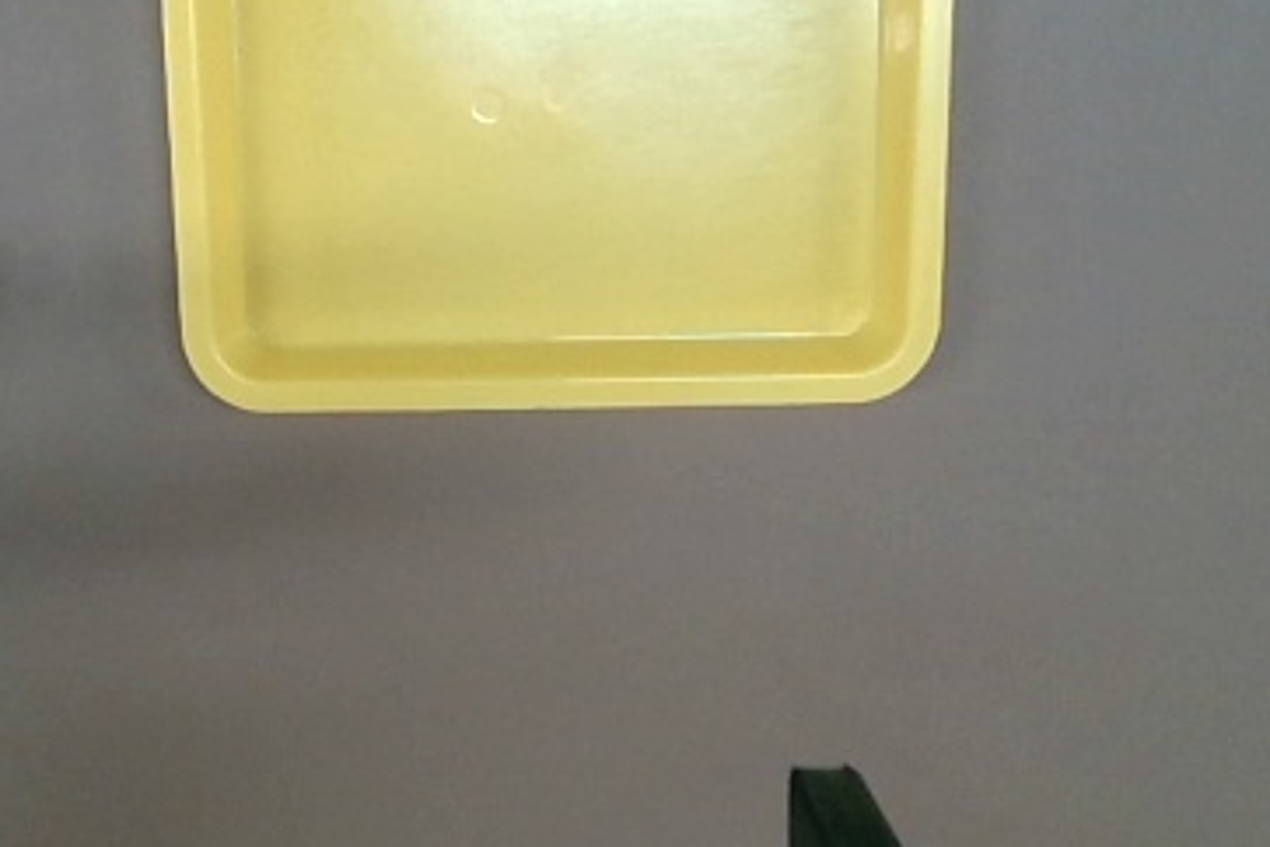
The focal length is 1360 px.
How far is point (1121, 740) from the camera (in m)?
0.65
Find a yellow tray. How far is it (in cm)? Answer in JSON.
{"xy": [561, 71], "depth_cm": 59.7}
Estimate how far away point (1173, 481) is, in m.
0.62
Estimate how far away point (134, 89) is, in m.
0.60
